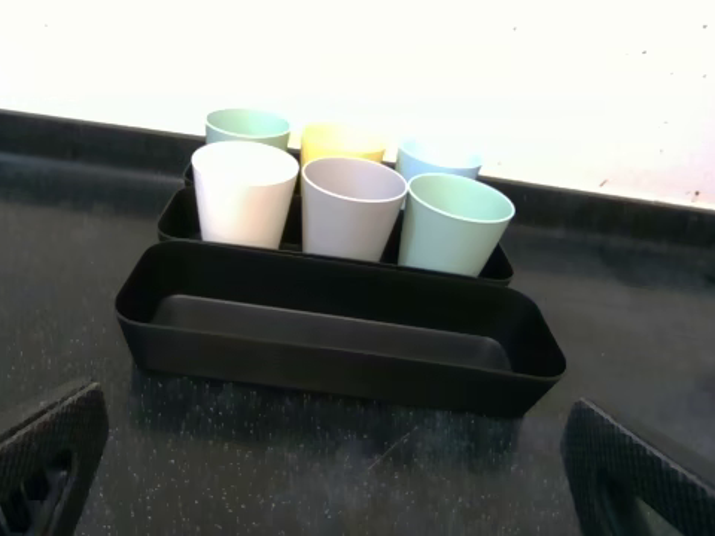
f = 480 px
**What's the range from the camera to point 32,244? I need it in m. Return JSON.**
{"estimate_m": 0.356}

**What's the camera's distance to point 402,495? I need it in m. Return JSON.**
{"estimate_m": 0.245}

**What distance separates point 402,444 from the camera? I need it in m. Return JSON.**
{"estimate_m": 0.271}

**What's the camera depth reading for point 295,355? I need it in m. Return JSON.**
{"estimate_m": 0.265}

